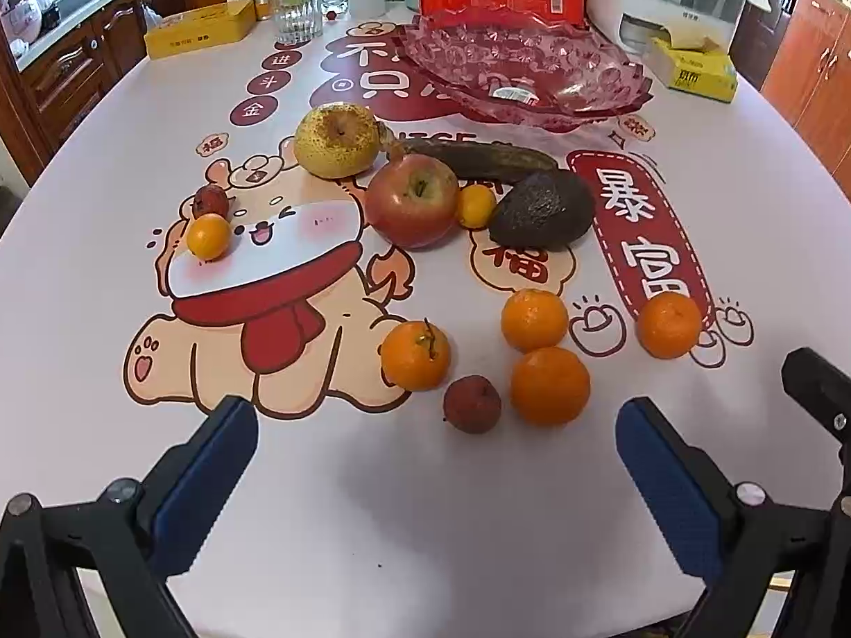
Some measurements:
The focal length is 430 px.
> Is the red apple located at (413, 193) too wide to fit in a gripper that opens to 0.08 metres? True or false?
false
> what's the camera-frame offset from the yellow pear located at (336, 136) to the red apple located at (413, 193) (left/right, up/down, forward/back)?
right by 0.062 metres, down by 0.055 metres and back by 0.042 metres
